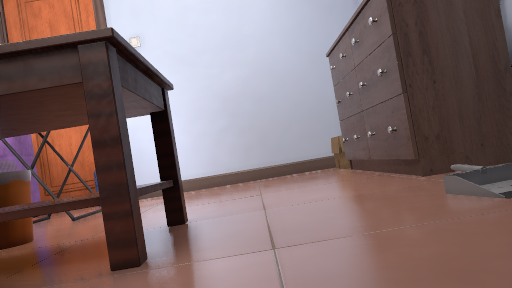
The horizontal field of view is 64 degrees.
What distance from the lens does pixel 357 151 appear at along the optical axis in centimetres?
242.6

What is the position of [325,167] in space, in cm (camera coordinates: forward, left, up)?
(337.9, -57.0, -19.3)

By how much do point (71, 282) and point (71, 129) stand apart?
9.547 feet

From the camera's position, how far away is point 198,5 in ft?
11.278

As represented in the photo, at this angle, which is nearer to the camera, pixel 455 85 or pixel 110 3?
pixel 455 85

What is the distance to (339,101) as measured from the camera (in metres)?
2.630

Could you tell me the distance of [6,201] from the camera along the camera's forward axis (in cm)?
148.4

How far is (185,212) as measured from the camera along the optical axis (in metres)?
1.375

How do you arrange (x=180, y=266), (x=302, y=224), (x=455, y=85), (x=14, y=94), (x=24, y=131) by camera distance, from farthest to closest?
1. (x=455, y=85)
2. (x=24, y=131)
3. (x=302, y=224)
4. (x=14, y=94)
5. (x=180, y=266)

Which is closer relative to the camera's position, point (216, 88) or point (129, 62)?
point (129, 62)

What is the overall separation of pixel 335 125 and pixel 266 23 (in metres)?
1.026

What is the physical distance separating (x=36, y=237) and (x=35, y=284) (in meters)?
1.026

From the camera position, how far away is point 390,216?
35.63 inches

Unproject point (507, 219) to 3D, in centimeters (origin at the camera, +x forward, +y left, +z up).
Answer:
(70.8, -43.2, -13.0)

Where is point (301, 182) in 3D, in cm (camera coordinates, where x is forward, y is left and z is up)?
(234.3, -25.9, -21.9)

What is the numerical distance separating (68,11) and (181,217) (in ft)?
9.272

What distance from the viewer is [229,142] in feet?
11.139

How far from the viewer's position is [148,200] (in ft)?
10.043

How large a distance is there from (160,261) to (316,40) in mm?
2911

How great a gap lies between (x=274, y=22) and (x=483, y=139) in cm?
221.7

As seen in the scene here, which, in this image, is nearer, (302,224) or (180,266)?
(180,266)

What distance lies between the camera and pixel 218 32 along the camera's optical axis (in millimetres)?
3430

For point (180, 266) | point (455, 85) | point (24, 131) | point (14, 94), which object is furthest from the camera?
point (455, 85)
